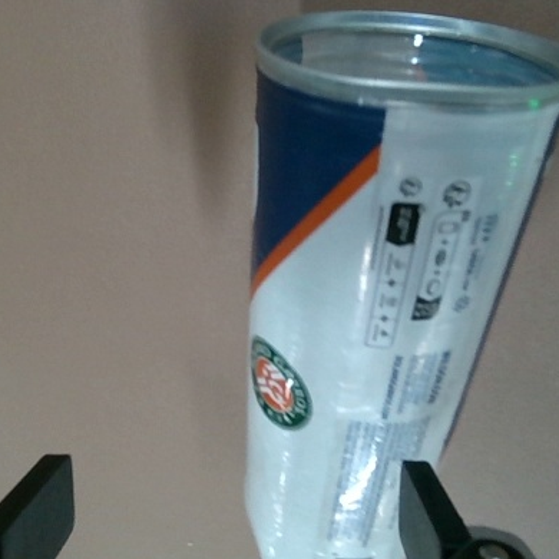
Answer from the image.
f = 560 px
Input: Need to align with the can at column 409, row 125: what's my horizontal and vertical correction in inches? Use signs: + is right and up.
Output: +1.4, +3.8
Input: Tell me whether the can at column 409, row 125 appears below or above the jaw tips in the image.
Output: above
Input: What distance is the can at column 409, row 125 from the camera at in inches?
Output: 4.1
